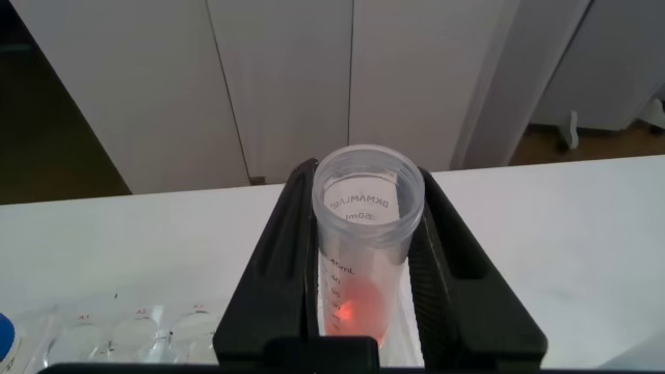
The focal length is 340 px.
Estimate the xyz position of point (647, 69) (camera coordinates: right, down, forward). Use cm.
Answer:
(124.2, -45.0, 128.5)

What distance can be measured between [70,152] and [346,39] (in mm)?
1471

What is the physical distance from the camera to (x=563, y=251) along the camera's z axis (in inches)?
12.83

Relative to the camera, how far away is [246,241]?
34.2 cm

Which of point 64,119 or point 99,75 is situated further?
point 64,119

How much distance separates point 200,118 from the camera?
3.561 ft

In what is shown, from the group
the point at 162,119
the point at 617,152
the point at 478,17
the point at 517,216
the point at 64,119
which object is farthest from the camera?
the point at 64,119

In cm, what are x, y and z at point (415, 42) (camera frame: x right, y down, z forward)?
(23.0, -37.2, 86.5)

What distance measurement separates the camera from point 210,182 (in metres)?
1.274

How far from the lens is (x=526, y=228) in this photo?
346 millimetres

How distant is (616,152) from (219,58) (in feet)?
5.502

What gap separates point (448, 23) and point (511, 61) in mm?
330

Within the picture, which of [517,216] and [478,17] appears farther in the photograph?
[478,17]

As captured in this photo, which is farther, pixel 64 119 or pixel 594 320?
pixel 64 119

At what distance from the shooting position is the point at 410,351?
0.259 metres

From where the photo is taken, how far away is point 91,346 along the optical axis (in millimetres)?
211

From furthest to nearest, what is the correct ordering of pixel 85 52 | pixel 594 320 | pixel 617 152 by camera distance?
pixel 617 152 → pixel 85 52 → pixel 594 320

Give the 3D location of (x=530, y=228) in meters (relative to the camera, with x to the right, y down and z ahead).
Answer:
(0.212, 0.044, 0.346)

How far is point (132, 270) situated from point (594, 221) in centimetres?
47.3

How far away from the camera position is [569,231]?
1.123ft

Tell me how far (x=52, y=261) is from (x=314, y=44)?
85.8cm

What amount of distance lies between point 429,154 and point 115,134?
951 mm

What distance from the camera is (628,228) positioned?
34.4 centimetres
